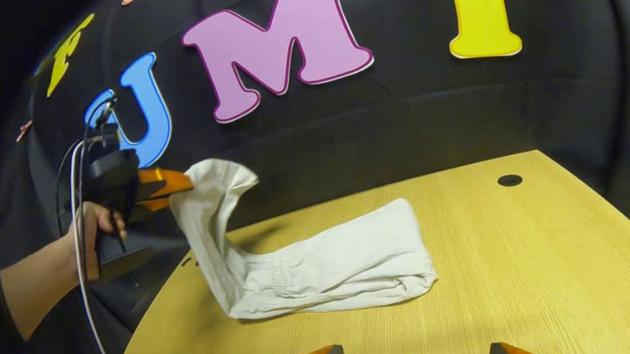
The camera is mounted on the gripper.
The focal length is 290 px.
Is the camera more than 0.6 m away from the surface at (388,235)? Write 1 for yes and 0 for no. 0
Let me know whether the surface at (182,283) is farther from the camera than 1 m. Write 1 for yes and 0 for no. 0
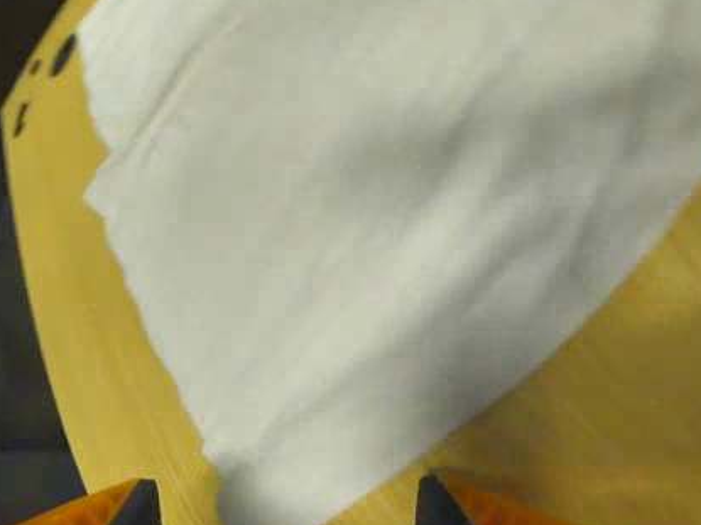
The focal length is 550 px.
Is the camera more than 0.11 m away from the surface at (220,166)? Write 1 for yes and 0 for no. 1
Let me know whether the surface at (108,264) is farther from the camera than 0.22 m. Write 1 for yes and 0 for no. 1
